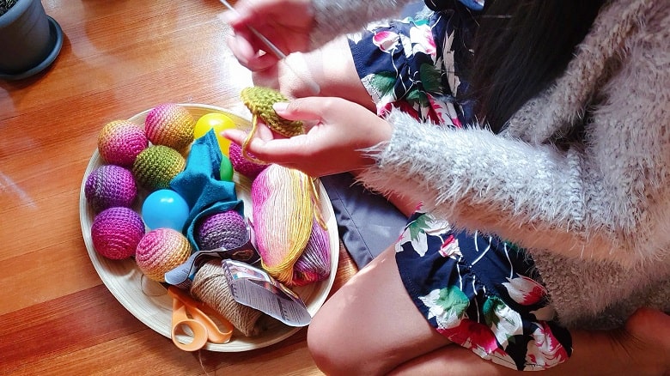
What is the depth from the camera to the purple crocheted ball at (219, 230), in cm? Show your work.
Opposite edges: (196, 232), (247, 232)
Real size across the view ≈ 8.1 cm
Size in pixels = 247 - 196 = 51 px
Focal length ≈ 590 px
Distance from the camera = focal length · real size / size in pixels = 590 · 8.1 / 51 = 93.7 cm
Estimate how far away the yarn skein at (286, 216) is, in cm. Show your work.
Opposite edges: (281, 166), (286, 282)
Real size across the view ≈ 18.6 cm
Size in pixels = √((286 - 281)² + (282 - 166)²) = 116 px
Distance from the camera = focal length · real size / size in pixels = 590 · 18.6 / 116 = 94.6 cm
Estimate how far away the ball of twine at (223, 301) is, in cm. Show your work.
Opposite edges: (193, 279), (259, 331)
Real size across the view ≈ 12.9 cm
Size in pixels = √((259 - 193)² + (331 - 279)²) = 84 px
Distance from the camera = focal length · real size / size in pixels = 590 · 12.9 / 84 = 90.6 cm
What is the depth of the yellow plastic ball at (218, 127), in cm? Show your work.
Opposite edges: (195, 122), (230, 142)
Real size across the view ≈ 7.0 cm
Size in pixels = √((230 - 195)² + (142 - 122)²) = 40 px
Distance from the camera = focal length · real size / size in pixels = 590 · 7.0 / 40 = 103.2 cm
